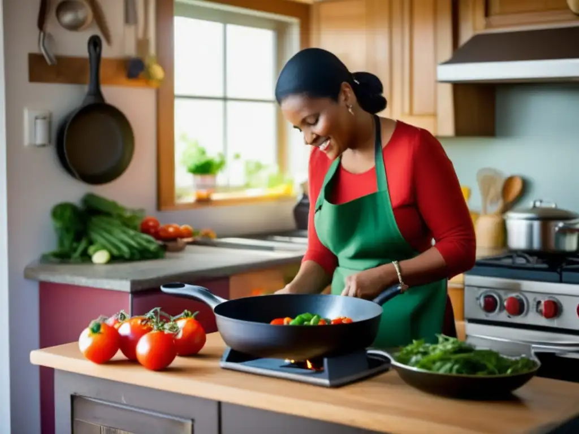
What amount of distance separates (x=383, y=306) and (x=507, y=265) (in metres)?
1.26

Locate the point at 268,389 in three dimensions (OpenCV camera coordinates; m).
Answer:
(-0.04, 0.33, 1.69)

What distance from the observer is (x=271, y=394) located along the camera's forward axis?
5.40 ft

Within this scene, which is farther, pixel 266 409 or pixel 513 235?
pixel 513 235

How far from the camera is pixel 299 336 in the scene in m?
1.69

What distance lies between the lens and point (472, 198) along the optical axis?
14.6ft

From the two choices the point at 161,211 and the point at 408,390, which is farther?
the point at 161,211

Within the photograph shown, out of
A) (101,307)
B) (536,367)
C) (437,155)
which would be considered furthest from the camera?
(101,307)

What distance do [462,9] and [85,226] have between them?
1.89m

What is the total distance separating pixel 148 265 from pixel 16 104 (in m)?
0.77

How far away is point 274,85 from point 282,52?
18 centimetres

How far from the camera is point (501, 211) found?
423 cm

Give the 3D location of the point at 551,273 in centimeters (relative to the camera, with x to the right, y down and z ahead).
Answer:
(97, 21, 330)

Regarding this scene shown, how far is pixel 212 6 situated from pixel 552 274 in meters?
2.03

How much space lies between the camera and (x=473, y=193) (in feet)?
14.5

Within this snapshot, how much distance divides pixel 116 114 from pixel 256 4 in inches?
44.7

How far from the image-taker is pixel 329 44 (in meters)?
4.48

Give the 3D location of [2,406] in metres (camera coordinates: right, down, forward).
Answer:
(-1.06, 0.70, 3.28)

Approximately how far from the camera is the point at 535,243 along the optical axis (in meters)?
3.59

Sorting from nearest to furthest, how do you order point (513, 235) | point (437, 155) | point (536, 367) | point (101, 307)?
point (536, 367) < point (437, 155) < point (101, 307) < point (513, 235)

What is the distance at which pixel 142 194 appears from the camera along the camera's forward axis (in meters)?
3.87

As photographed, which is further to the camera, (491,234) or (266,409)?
(491,234)

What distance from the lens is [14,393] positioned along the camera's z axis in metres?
3.25
